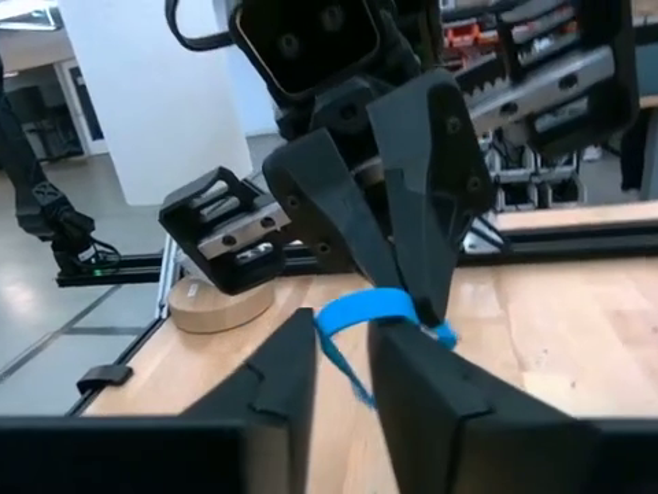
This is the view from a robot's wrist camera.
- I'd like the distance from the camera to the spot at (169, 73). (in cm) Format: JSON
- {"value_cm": 45.0}
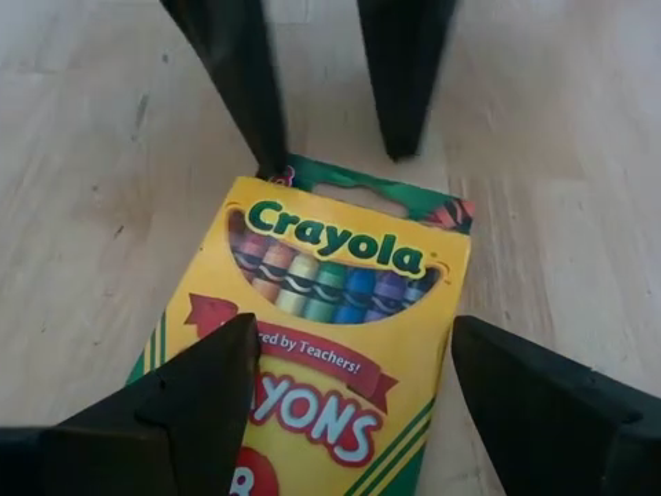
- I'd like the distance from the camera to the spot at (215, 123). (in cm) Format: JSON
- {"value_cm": 13.1}
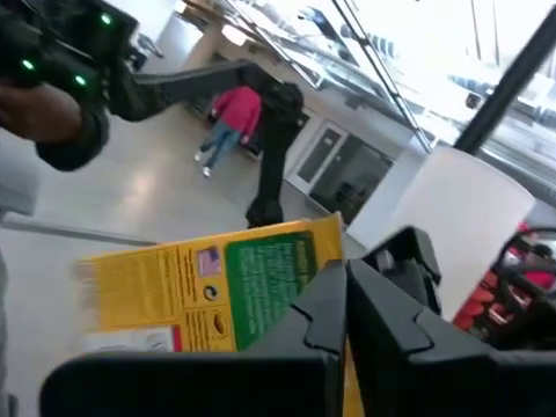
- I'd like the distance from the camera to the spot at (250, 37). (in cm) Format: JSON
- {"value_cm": 525.4}
